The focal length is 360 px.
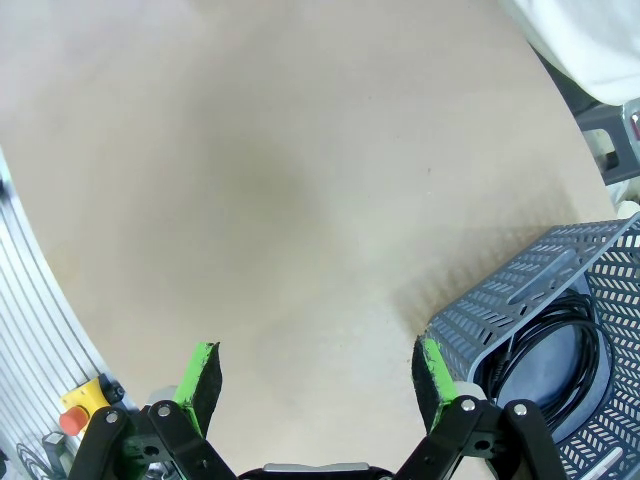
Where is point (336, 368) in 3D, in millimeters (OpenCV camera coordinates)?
(16, 117, 340)

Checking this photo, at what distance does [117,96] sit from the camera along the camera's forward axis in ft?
1.025

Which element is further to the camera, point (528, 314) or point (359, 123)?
point (359, 123)

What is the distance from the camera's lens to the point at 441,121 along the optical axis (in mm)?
326

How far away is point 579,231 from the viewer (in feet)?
0.904

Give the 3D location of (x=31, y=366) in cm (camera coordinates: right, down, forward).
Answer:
(-51.5, 21.1, 47.2)

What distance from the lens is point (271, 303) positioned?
0.334 m

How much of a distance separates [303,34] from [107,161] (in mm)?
235

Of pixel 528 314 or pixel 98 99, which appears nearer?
pixel 528 314

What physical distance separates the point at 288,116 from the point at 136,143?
154mm

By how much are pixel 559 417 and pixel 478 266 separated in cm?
23.0

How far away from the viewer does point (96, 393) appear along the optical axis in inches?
17.36

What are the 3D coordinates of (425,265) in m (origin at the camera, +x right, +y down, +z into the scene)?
(0.101, 0.016, 0.336)

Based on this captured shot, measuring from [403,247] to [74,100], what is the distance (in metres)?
0.386

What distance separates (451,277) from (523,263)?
0.073 metres

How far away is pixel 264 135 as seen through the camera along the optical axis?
322 millimetres

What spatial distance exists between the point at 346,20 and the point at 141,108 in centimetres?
22.5

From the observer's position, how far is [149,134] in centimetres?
31.7

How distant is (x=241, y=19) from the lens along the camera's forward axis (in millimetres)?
311

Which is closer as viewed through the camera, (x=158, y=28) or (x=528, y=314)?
(x=528, y=314)

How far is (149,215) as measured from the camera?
0.323m
